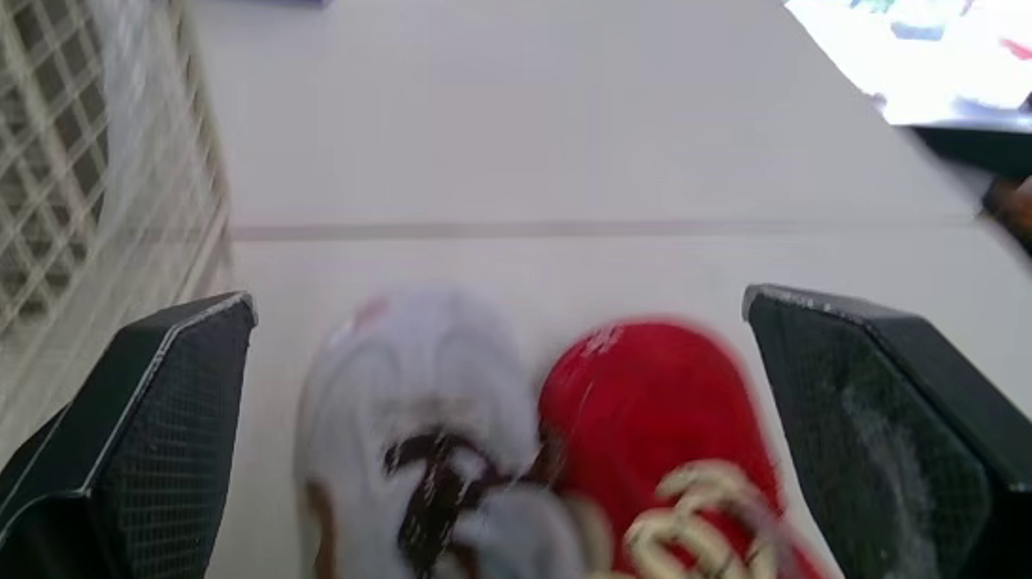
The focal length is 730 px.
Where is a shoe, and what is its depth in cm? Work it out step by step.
Location: (463, 466)
Edges: (296, 484), (545, 453)
Span in pixels = √((545 − 296)² + (484 − 453)²) = 251 px
True span ≈ 6.5 cm
Distance = focal length × true span ÷ span in pixels = 730 × 6.5 ÷ 251 = 18.9 cm
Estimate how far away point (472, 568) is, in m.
0.158
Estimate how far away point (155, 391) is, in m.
0.070
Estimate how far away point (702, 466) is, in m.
0.187
